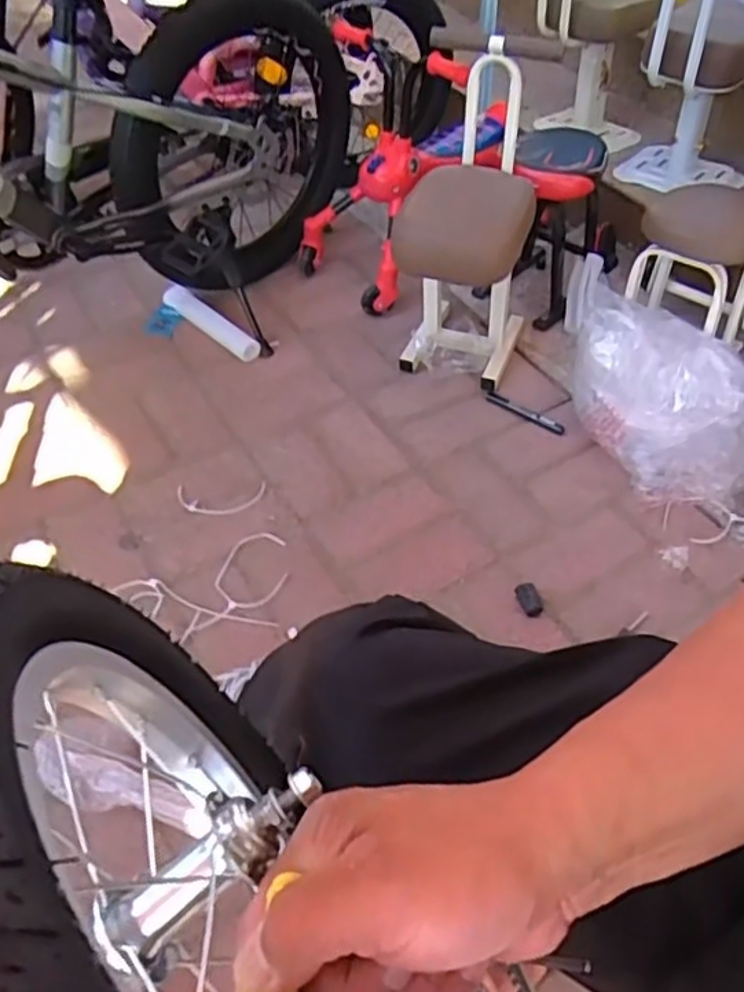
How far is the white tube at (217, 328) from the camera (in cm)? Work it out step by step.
Opposite edges: (165, 290), (259, 357)
True size ~ 20.5 cm
Size in pixels = sqrt((259 - 165)**2 + (357 - 290)**2) = 115 px
Focal length ~ 780 px
Distance = focal length * true size / size in pixels = 780 * 20.5 / 115 = 139.0 cm
